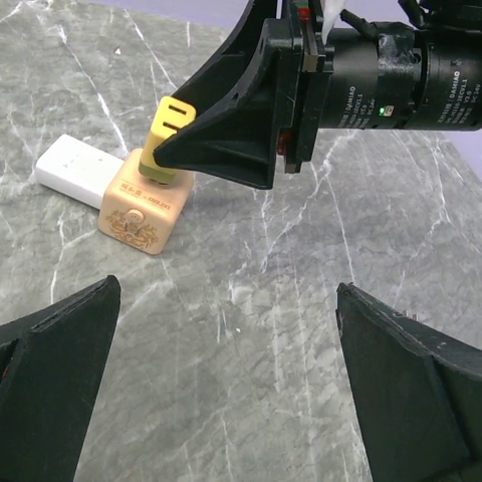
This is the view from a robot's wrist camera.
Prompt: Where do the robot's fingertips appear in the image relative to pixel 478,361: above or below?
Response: Above

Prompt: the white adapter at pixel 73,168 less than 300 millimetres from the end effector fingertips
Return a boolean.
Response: True

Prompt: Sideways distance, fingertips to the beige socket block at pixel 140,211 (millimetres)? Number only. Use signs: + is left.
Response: 73

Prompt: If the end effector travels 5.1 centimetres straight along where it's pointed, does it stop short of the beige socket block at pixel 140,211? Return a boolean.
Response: True

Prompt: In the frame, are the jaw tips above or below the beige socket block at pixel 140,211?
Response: Below

